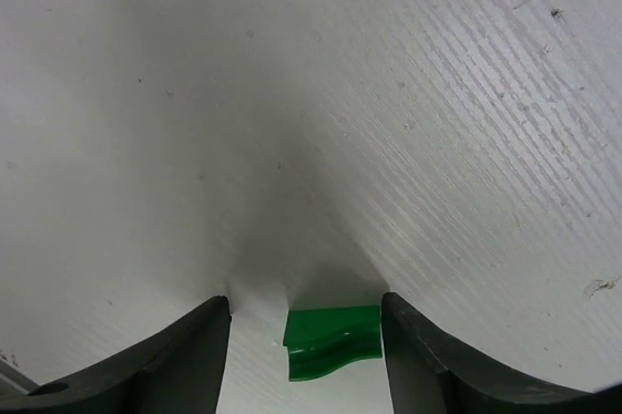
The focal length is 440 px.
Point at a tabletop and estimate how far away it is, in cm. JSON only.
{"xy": [430, 112], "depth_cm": 12.5}
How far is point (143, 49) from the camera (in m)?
0.122
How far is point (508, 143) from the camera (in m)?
0.128
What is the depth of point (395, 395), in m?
0.122
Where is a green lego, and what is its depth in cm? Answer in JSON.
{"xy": [333, 342], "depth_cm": 14.6}
